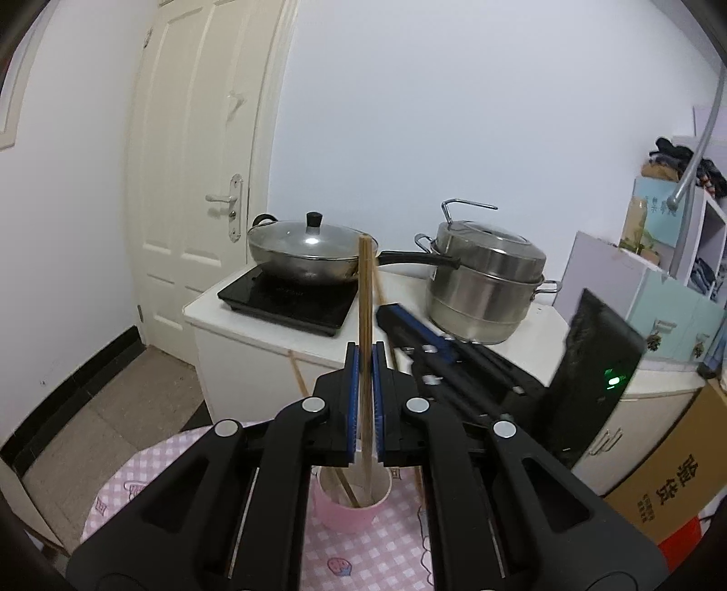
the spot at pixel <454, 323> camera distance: 23.8 in
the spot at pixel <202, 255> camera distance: 41.2 in
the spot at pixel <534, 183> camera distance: 29.6 in
